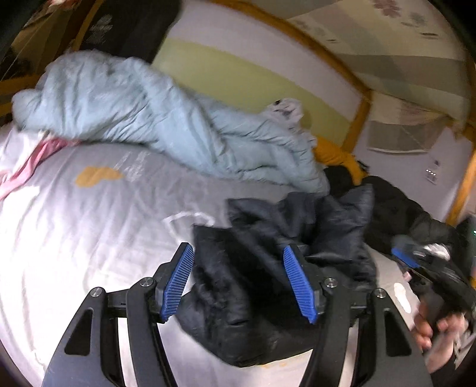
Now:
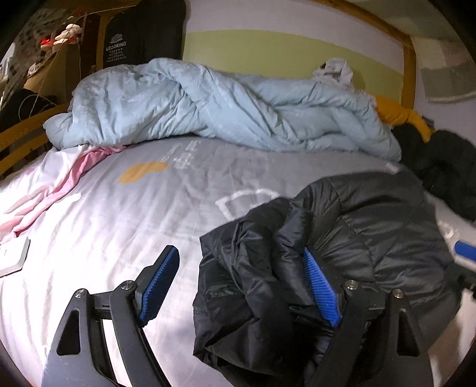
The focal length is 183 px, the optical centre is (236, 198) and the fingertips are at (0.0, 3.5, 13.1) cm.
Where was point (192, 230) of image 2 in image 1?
[146, 244]
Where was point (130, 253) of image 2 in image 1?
[97, 261]
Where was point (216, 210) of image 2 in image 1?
[164, 227]
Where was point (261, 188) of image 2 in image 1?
[200, 212]
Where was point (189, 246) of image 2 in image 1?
[146, 258]
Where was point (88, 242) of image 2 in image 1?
[54, 244]
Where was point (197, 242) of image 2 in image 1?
[151, 255]
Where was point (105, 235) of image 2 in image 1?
[70, 240]
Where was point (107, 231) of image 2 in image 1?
[72, 236]
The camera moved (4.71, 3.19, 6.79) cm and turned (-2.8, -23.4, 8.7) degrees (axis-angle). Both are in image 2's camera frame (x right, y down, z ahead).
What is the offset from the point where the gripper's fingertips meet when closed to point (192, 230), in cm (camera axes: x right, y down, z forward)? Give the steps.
Same point in image 1: (146, 244)
Lens distortion: too large to triangulate
Estimated depth ~ 26.3 cm
Right of the camera ~ -6.5 cm
Down from the camera ~ 4.7 cm
Offset = (right, down, depth) - fingertips = (-6.5, 4.7, 26.3) - (0.0, 3.5, 13.1) = (-6.5, 1.2, 13.2) cm
Between the fingers? no
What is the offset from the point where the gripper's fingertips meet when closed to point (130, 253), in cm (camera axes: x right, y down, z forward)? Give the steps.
Same point in image 1: (97, 261)
Lens distortion: too large to triangulate
Estimated depth ~ 20.8 cm
Right of the camera ~ -14.2 cm
Down from the camera ~ 7.3 cm
Offset = (right, down, depth) - fingertips = (-14.2, 7.3, 20.8) - (0.0, 3.5, 13.1) = (-14.2, 3.8, 7.7) cm
Between the fingers? no
